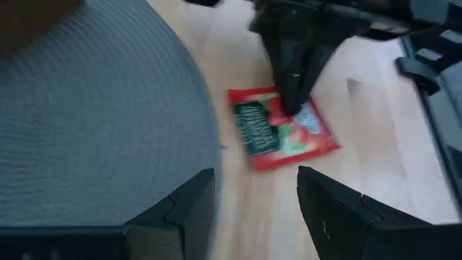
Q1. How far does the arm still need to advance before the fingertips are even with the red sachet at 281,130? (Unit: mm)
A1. 73

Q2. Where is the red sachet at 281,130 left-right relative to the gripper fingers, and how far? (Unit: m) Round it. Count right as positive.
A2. 0.03

